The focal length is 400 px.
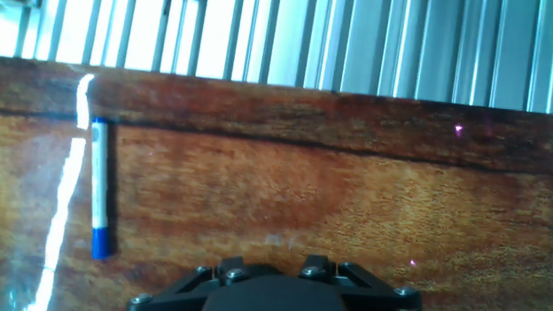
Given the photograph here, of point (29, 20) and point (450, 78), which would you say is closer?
point (450, 78)

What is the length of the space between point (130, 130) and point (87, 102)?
0.191ft

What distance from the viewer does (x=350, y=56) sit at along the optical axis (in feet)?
1.428

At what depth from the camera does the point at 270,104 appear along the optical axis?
434 millimetres

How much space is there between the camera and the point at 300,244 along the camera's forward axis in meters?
0.422

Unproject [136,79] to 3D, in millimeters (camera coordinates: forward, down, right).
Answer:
(443, -84, -155)

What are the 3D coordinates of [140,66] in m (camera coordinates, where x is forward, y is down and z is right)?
(0.446, -0.098, -0.151)

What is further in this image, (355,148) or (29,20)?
(29,20)

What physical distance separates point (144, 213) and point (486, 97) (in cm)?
38.5

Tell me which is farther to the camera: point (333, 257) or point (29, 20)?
point (29, 20)

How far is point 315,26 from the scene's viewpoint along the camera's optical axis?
440 millimetres

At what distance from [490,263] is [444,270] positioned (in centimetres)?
4.8

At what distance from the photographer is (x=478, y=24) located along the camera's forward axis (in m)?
0.430

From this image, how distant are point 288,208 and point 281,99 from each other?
0.118m

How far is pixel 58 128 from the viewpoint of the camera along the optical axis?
0.444 meters

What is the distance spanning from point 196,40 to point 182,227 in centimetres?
20.6

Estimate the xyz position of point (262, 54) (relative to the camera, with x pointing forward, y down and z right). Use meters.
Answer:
(0.440, -0.111, -0.015)

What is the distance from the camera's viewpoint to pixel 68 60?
44.9 cm

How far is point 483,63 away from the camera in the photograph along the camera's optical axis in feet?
1.398

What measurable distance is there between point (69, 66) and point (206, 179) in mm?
198

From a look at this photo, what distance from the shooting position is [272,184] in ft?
1.406
